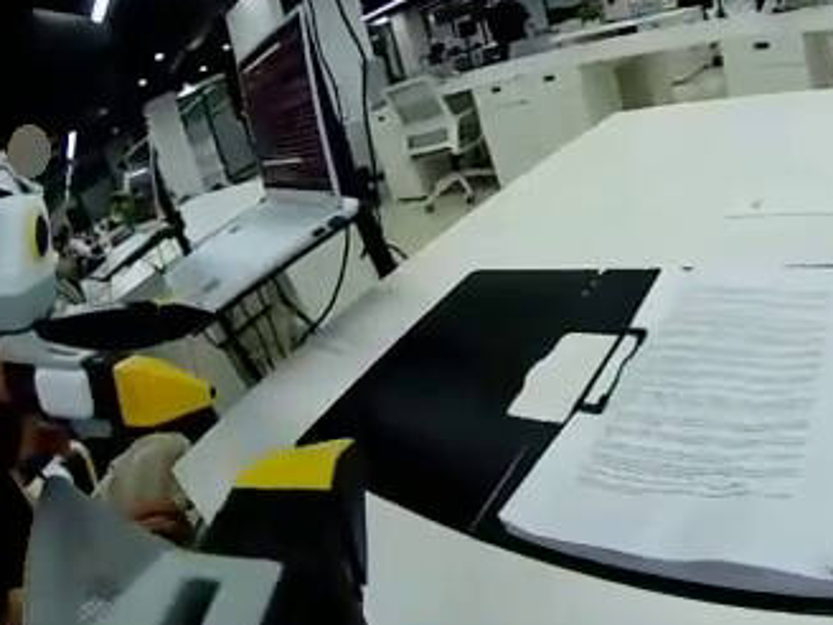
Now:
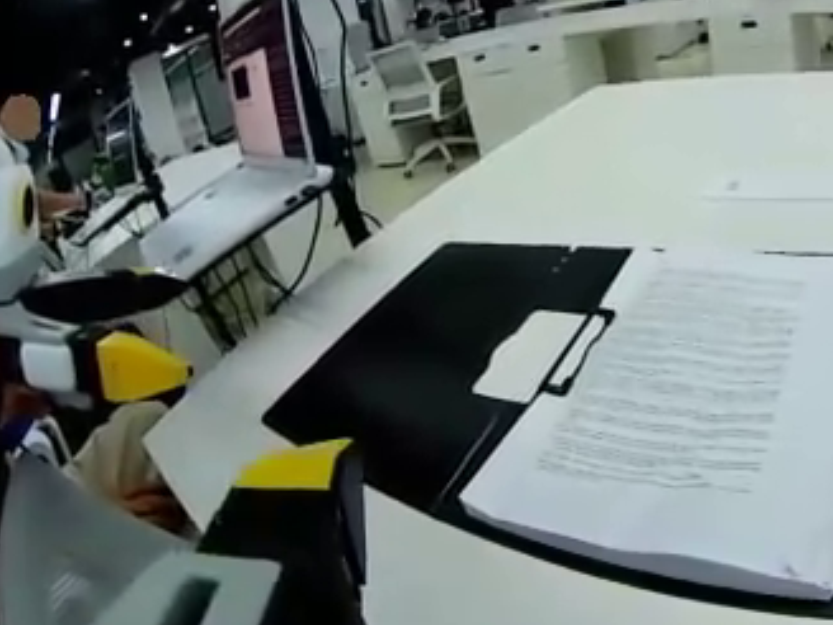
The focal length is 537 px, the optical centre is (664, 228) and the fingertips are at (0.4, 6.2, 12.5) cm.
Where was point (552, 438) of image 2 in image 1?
[590, 454]
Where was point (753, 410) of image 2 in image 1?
[788, 418]
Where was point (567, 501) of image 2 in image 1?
[606, 515]
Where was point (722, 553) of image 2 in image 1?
[762, 558]
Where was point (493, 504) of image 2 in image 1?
[533, 521]
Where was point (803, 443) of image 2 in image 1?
out of view
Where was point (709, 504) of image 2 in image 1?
[749, 511]
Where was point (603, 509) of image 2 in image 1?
[642, 521]
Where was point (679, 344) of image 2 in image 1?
[711, 358]
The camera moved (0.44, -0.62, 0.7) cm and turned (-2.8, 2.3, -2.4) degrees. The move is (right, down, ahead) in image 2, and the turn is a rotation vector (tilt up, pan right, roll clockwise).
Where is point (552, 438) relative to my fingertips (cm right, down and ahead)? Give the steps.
Match in image 1: (590, 454)
Lens distortion: too large to triangulate
Depth by eye ≈ 31.4 cm
Right of the camera ≈ -7.0 cm
Down from the camera ≈ 13.1 cm
Offset = (right, down, depth) - fingertips = (-7.0, 13.1, 31.4) - (0.4, 6.2, 12.5) = (-7.4, 6.9, 18.9) cm
Is that point where the fingertips would close? no
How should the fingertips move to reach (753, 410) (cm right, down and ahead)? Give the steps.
Match in image 1: (788, 418)
Lens distortion: too large to triangulate
Depth by eye ≈ 31.0 cm
Right of the camera ≈ 5.4 cm
Down from the camera ≈ 11.0 cm
Offset = (right, down, depth) - fingertips = (5.4, 11.0, 31.0) - (0.4, 6.2, 12.5) = (5.0, 4.8, 18.5) cm
Is that point where the fingertips would close? no
